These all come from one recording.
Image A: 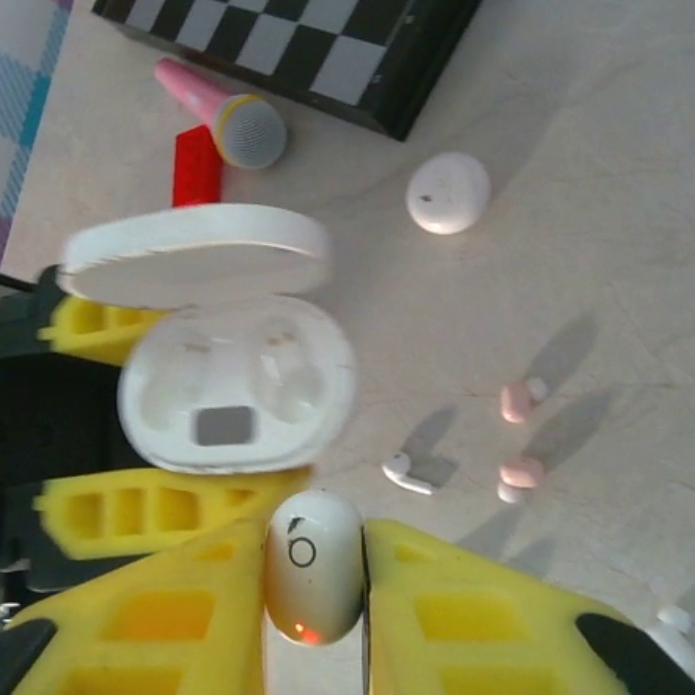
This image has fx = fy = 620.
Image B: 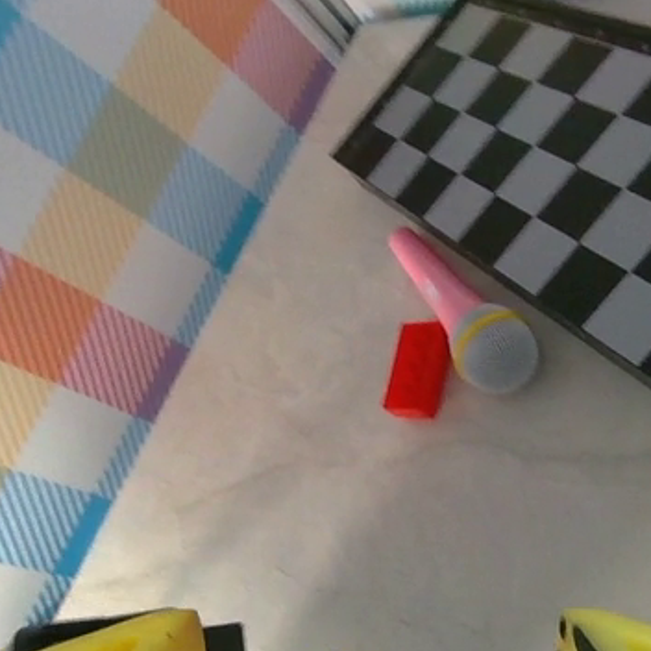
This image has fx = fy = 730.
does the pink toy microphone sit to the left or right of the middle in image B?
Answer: right
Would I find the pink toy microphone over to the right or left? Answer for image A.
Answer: left
